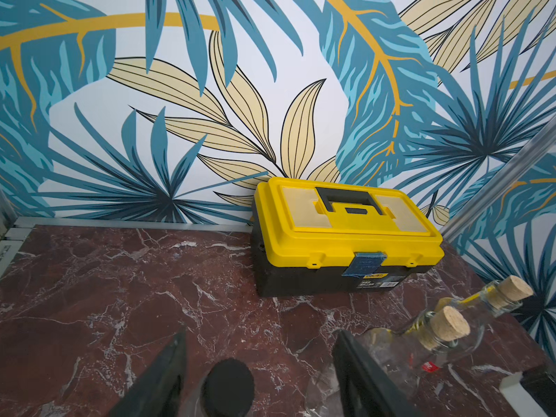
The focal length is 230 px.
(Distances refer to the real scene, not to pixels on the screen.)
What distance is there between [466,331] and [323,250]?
204 millimetres

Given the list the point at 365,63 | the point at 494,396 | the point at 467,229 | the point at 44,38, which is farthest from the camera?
the point at 467,229

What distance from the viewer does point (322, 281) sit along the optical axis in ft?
1.508

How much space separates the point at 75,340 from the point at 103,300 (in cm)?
6.2

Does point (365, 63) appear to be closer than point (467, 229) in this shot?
Yes

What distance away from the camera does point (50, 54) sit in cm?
30.8

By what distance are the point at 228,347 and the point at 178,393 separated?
0.346 meters

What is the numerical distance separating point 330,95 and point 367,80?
7.3 centimetres

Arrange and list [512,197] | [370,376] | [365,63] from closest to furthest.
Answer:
1. [370,376]
2. [365,63]
3. [512,197]

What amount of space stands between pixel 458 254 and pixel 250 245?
2.207ft

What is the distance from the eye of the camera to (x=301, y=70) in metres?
0.412

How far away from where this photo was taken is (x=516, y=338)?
0.606 m

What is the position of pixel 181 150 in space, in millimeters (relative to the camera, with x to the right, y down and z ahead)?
(-191, -106, 446)

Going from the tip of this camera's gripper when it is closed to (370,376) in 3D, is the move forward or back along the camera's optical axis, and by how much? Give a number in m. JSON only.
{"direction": "back", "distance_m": 0.023}

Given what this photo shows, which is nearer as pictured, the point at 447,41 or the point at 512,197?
the point at 447,41

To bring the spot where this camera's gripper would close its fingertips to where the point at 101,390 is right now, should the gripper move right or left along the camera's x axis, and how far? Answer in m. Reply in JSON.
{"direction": "left", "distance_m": 0.233}

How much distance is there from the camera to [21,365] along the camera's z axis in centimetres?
29.2

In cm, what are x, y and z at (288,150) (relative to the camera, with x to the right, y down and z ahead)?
(2.0, -11.8, 50.9)

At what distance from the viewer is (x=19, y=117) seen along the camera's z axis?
1.127 feet

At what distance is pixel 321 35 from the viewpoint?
0.386 metres

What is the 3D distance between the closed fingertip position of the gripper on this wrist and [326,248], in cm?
30.5

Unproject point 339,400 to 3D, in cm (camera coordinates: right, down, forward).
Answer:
(9.8, 28.9, 38.5)

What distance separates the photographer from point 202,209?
21.60 inches

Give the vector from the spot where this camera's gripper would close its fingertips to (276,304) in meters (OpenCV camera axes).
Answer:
(0.003, 0.130, 0.376)

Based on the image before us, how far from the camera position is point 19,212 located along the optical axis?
0.444 metres

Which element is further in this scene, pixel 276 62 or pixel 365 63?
pixel 365 63

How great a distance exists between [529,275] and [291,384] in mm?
710
